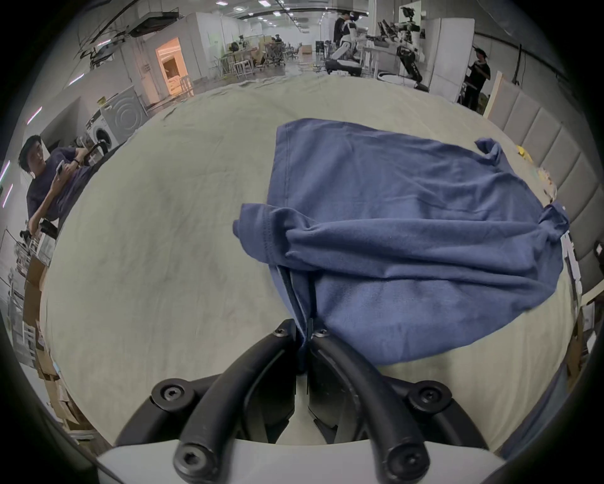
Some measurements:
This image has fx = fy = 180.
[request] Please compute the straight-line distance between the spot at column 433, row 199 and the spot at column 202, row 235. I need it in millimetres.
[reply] around 237 mm
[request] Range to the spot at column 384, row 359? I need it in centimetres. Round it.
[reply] around 10 cm
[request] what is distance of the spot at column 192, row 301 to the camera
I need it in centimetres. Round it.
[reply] around 12 cm
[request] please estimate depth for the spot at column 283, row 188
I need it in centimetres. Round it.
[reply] around 17 cm
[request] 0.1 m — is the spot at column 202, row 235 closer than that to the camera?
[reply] no
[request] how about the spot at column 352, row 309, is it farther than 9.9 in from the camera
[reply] no
